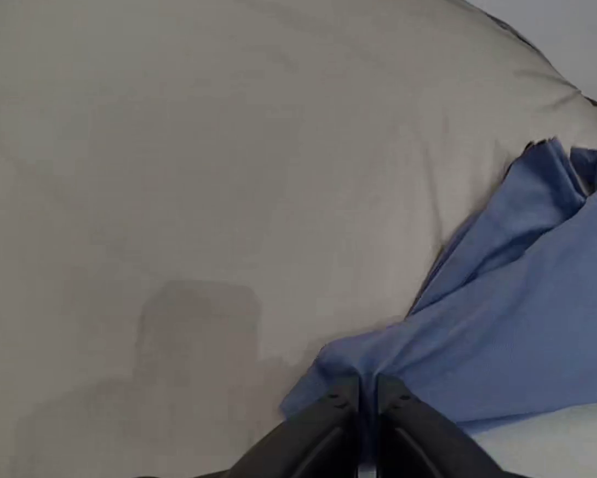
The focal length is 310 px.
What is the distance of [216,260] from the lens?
0.143 m

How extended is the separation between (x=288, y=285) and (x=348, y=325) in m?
0.033

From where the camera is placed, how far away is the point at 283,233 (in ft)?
0.514

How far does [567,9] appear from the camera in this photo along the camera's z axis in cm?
63.7

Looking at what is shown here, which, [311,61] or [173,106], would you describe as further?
[311,61]

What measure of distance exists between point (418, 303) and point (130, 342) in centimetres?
13.9

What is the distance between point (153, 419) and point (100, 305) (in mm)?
51

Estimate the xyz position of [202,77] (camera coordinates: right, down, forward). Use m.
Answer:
(-0.075, -0.116, 0.206)

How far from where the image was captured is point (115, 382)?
10.5 cm

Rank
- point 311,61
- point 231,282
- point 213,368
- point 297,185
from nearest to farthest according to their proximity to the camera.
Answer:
point 213,368 < point 231,282 < point 297,185 < point 311,61

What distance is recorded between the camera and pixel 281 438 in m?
0.072

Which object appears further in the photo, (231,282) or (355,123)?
(355,123)

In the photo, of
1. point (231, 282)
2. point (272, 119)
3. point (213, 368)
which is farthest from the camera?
point (272, 119)

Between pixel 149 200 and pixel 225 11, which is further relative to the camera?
pixel 225 11

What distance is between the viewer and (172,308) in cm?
12.7

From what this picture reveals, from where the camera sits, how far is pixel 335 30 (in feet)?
0.985

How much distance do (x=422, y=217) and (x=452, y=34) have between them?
0.495m

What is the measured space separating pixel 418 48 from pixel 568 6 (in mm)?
1064

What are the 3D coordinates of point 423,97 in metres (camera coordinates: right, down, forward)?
(0.117, -0.142, 0.270)

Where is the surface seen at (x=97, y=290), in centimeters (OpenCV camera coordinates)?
(-9.0, 2.1, 12.0)

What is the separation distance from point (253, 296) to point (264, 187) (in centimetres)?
6.1

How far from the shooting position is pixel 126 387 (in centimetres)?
10.5

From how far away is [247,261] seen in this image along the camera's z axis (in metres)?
0.145
